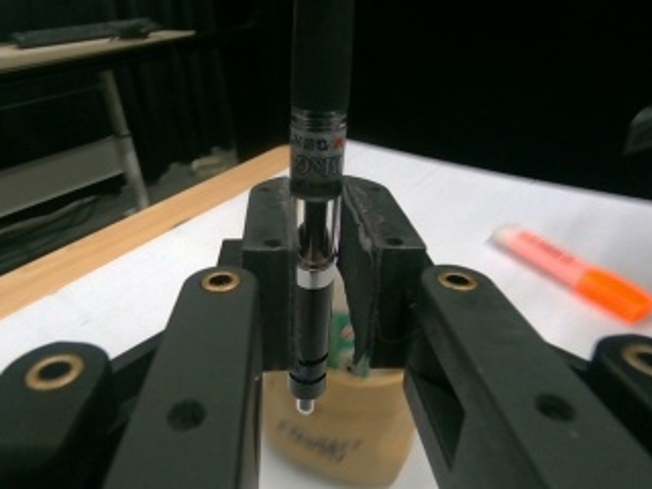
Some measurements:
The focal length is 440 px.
From where the camera is, is pixel (636, 284) the more distant one compared to pixel (569, 143)? -> no
How far is pixel (68, 35) from me, looking through this camera, in centimeters? -> 128.0
Looking at this photo, what's the depth of pixel (168, 453), in centimeters? -> 4.4
Depth-wise, which is further back, pixel (575, 78) or pixel (168, 184)? -> pixel (168, 184)
